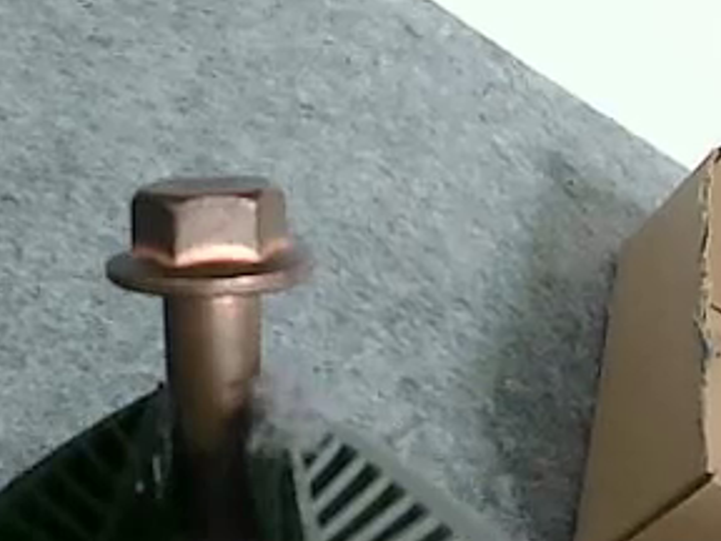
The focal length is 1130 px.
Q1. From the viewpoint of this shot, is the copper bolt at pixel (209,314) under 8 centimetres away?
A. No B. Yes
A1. A. No

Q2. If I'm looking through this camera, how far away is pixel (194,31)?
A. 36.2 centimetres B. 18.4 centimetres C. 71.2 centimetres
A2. A. 36.2 centimetres

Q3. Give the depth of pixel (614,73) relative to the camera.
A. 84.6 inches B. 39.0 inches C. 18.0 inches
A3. C. 18.0 inches

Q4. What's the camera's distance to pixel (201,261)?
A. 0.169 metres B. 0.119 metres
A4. B. 0.119 metres

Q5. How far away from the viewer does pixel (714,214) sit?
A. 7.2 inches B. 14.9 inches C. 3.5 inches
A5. B. 14.9 inches

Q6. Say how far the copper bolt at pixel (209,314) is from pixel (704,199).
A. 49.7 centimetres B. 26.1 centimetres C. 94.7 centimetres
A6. B. 26.1 centimetres

